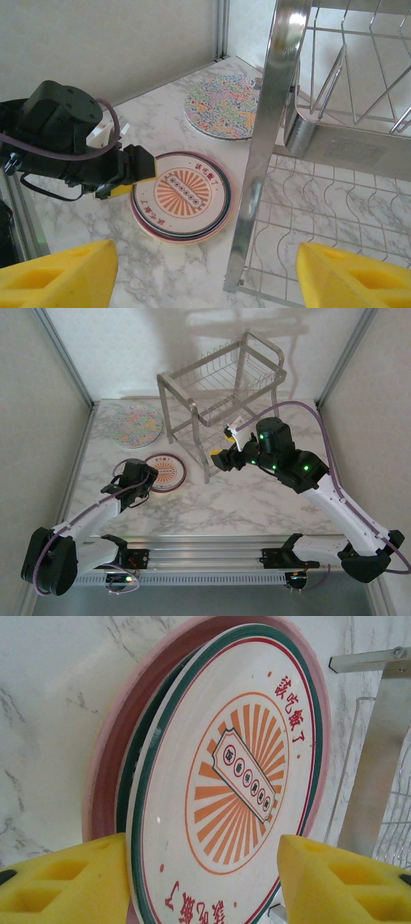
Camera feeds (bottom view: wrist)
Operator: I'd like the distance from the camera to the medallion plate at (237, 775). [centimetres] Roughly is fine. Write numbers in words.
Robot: fourteen centimetres
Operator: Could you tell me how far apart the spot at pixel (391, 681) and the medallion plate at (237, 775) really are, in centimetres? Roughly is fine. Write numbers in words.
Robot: eighteen centimetres
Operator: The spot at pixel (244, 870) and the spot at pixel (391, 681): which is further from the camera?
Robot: the spot at pixel (391, 681)
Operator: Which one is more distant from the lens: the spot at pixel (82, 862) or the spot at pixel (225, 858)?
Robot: the spot at pixel (225, 858)
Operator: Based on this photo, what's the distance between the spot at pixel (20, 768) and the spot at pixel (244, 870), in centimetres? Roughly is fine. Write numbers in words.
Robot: fourteen centimetres
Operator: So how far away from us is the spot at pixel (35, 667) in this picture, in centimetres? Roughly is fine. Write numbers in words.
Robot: eleven centimetres
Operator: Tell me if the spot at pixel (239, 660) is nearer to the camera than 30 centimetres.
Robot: yes
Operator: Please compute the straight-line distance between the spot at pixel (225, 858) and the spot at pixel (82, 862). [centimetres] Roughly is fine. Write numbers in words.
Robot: ten centimetres
